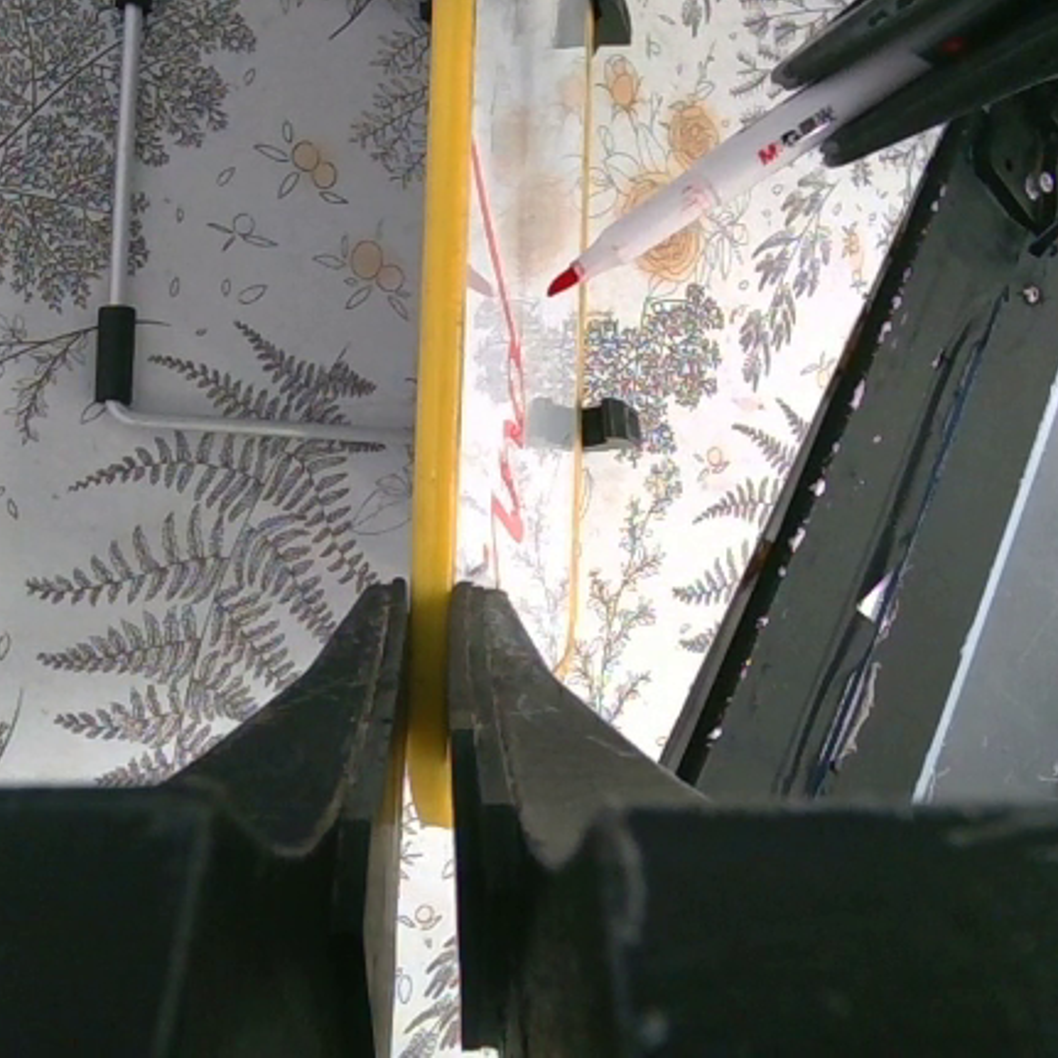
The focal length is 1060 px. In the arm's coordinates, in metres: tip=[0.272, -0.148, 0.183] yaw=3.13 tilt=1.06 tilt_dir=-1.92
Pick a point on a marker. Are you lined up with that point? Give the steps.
Marker: at (794, 126)
Going straight down, the gripper lands at: (140, 594)
Offset right in the image ≈ 0.070 m
Offset up in the image ≈ 0.086 m
Image right, in the arm's axes = (cos(yaw), sin(yaw)) = (cos(3.13), sin(3.13)) = (-1.000, 0.012)
Image up, in the arm's axes = (-sin(yaw), cos(yaw)) = (-0.012, -1.000)
Move = offset right × image right + offset up × image up = 0.070 × (-1.000, 0.012) + 0.086 × (-0.012, -1.000) = (-0.071, -0.085) m
Goal = tip + move = (0.272, -0.148) + (-0.071, -0.085) = (0.201, -0.233) m
Length of the move = √((-0.071)² + (-0.085)²) = 0.111 m
Lined up (within 0.02 m)? 0.111 ≥ 0.02, so no
